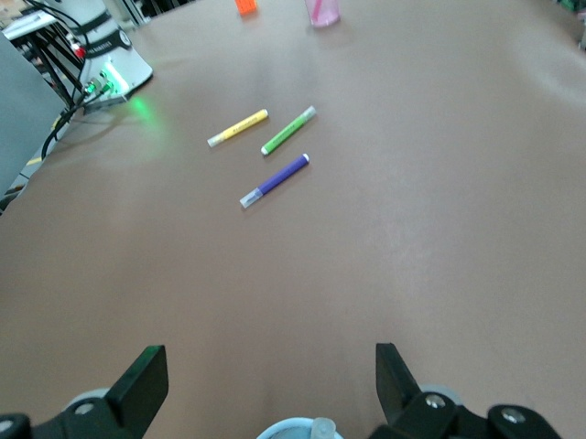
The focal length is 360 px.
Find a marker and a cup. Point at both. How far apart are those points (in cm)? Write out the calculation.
Marker: at (302, 160), depth ≈ 57.2 cm
Cup: at (330, 16), depth ≈ 90.5 cm
Difference across the image ≈ 43.8 cm
Depth difference = 90.5 − 57.2 = 33.3 cm
Distance = √(difference across the image² + depth difference²) = √(43.8² + 33.3²) = 55.0 cm
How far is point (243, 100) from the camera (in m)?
0.792
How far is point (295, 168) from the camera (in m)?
0.570
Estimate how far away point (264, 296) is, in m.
0.443
